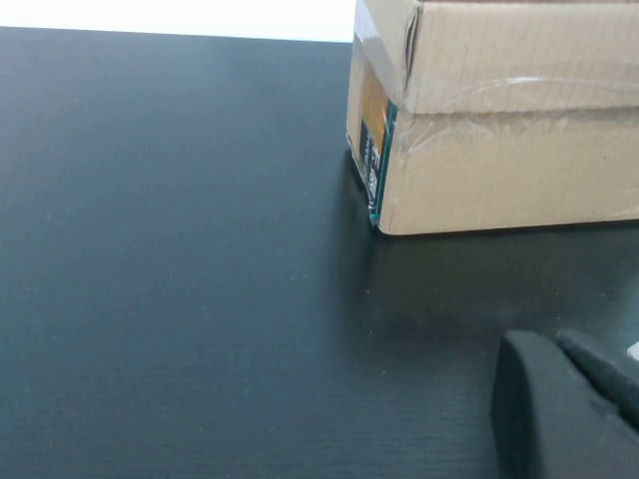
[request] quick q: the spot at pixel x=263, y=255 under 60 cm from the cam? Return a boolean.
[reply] true
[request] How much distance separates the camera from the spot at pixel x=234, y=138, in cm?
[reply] 43.1 cm
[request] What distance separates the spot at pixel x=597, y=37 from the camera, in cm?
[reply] 28.1 cm
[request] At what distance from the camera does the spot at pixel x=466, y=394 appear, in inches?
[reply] 10.6 in
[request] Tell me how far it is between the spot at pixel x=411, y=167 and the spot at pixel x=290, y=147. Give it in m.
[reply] 0.131 m
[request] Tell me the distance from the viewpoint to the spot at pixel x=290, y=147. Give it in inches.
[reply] 16.7 in
